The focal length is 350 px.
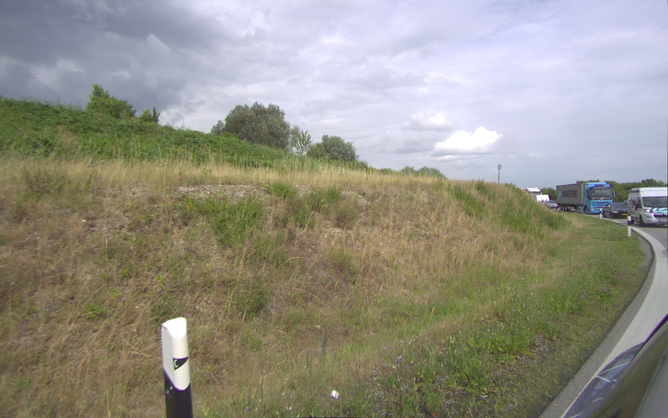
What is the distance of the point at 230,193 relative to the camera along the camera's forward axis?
22.9ft

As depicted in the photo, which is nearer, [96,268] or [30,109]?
[96,268]

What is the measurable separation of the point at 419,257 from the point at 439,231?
2331 mm

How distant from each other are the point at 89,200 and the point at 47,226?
89 centimetres

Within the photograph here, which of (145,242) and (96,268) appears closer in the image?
(96,268)

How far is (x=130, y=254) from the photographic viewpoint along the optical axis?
510 centimetres

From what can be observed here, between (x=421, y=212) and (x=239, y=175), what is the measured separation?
5.81 metres

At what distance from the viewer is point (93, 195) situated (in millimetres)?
5952

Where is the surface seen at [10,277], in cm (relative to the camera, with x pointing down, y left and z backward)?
(83, 378, -410)

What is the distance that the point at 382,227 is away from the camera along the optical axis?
9.20m

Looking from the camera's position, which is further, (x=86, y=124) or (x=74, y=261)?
(x=86, y=124)

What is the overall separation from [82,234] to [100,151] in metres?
7.95

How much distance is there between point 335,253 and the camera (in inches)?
272

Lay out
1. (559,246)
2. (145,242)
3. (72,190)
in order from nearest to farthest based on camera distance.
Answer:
(145,242), (72,190), (559,246)

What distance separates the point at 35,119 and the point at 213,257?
53.5 feet

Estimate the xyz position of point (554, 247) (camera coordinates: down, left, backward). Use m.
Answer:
(1.47, -8.15, -12.54)

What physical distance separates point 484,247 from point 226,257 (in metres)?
8.54

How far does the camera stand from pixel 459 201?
14.7 metres

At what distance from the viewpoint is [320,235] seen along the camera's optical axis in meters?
7.45

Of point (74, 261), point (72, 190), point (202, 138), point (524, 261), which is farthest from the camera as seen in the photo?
point (202, 138)

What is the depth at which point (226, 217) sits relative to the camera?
6527mm

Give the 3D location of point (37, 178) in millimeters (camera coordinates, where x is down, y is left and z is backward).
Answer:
(-438, 5018, -5934)

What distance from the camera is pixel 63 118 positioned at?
54.8ft
